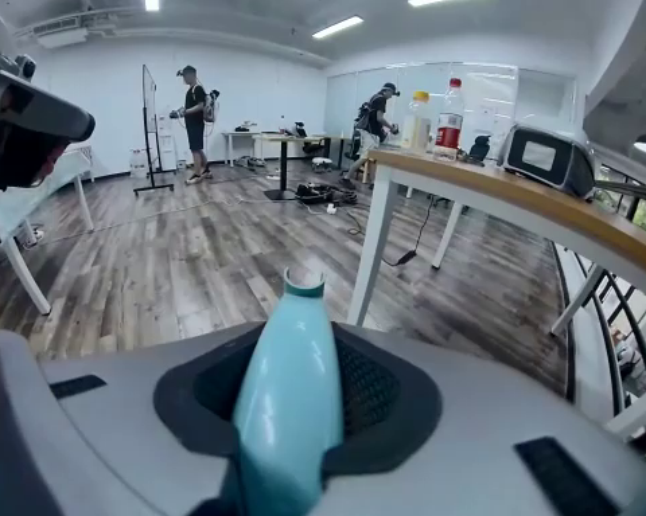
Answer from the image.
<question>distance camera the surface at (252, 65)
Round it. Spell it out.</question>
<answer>ten feet</answer>
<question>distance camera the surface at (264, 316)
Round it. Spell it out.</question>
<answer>three feet</answer>
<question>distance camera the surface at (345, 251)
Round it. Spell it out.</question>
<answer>five feet</answer>
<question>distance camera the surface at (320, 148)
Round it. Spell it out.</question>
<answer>sixteen feet</answer>
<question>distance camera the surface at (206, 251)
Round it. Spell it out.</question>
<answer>four feet</answer>
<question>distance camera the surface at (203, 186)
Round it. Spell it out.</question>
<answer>nine feet</answer>
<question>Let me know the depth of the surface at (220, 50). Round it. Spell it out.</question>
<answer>nine feet</answer>
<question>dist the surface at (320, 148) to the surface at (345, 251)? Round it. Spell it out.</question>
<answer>fifteen feet</answer>
